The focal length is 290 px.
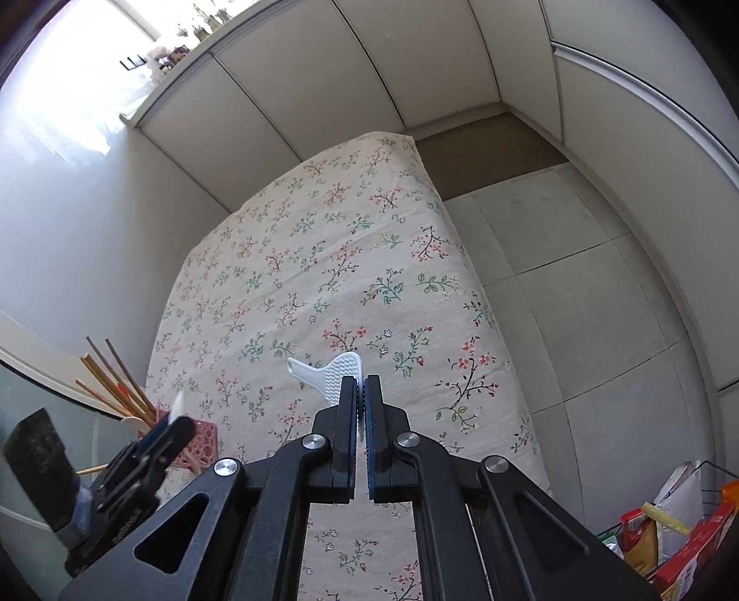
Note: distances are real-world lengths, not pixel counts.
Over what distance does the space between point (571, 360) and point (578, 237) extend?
308 mm

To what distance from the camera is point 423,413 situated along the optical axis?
0.237 meters

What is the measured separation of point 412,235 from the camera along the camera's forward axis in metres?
0.331

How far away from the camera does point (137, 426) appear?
259mm

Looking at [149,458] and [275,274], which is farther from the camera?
[275,274]

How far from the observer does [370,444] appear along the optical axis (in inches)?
3.21

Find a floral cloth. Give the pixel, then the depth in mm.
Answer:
[333,258], 378 mm

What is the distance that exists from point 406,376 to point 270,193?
481 mm

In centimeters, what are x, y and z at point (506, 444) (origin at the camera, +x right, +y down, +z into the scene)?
(11.9, 10.8, 19.2)

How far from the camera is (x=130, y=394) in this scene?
0.229 meters

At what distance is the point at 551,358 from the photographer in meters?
0.461

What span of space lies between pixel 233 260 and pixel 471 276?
0.426 metres

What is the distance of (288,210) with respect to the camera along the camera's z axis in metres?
0.485

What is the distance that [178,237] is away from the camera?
0.796 meters

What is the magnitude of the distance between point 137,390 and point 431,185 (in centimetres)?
51.1

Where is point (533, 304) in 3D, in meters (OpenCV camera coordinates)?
(0.367, -0.017, 0.523)

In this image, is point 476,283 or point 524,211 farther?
point 524,211

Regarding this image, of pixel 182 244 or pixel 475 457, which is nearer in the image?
pixel 475 457
